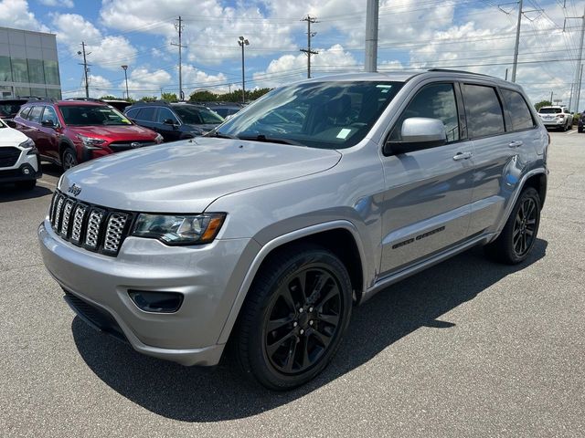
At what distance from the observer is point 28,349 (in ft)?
10.4

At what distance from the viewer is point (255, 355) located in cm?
249

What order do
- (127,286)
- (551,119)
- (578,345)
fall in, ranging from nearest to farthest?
(127,286) < (578,345) < (551,119)

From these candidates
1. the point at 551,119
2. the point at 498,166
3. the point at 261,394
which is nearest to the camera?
the point at 261,394

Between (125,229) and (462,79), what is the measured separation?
2.99 meters

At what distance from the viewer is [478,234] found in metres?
4.18

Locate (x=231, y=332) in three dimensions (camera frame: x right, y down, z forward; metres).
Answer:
(-0.31, 0.58, 2.48)

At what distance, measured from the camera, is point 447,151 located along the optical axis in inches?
141

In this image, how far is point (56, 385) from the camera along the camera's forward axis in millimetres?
2770

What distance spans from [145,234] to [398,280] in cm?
183

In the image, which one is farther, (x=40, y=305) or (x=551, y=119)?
(x=551, y=119)

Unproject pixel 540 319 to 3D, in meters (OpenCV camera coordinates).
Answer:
(1.88, 0.77, 3.69)

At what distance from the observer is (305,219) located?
2.56 metres

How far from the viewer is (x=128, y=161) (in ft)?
9.82

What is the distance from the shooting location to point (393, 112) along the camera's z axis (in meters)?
3.22

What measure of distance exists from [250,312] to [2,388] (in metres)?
1.54

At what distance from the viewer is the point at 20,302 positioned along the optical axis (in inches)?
153

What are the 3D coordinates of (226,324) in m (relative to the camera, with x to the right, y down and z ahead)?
(-0.32, 0.51, 2.35)

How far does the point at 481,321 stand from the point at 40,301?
3453mm

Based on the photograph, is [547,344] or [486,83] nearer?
[547,344]

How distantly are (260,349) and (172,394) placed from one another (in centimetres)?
63

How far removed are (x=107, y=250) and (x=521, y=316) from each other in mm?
3058
